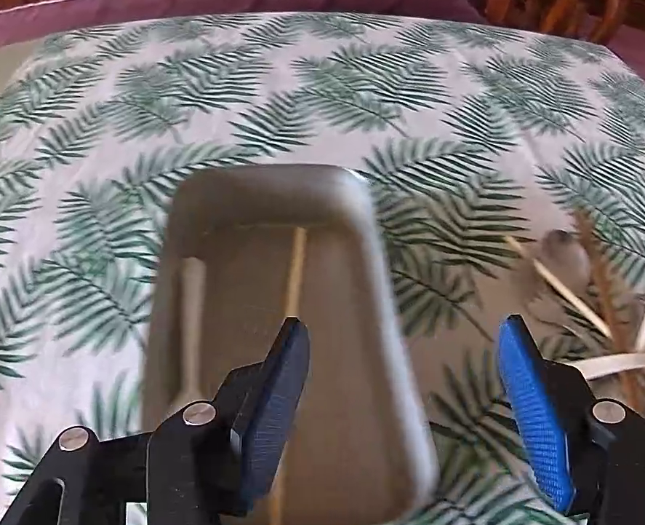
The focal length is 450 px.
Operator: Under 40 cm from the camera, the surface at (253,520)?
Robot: Yes.
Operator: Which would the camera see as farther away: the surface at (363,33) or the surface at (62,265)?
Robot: surface at (363,33)
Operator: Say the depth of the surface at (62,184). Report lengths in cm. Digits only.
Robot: 33.8
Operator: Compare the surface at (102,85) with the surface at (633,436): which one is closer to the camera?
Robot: surface at (633,436)
